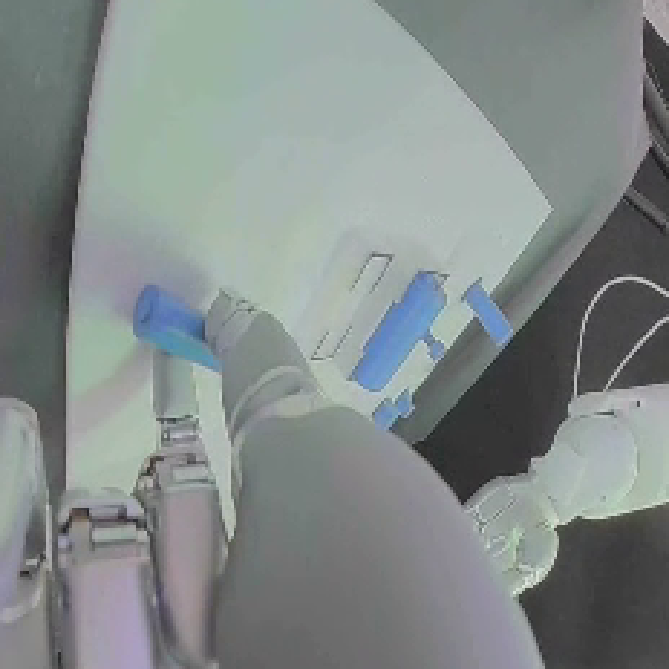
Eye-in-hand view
From the camera's viewpoint, the farther of the surface at (x=194, y=258) and the bar at pixel (x=399, y=327) is the bar at pixel (x=399, y=327).
Looking through the camera, the surface at (x=87, y=108) is about 7.5 cm away.
Judging by eye, the white plate at pixel (x=284, y=76) is 10.3 cm from the camera.
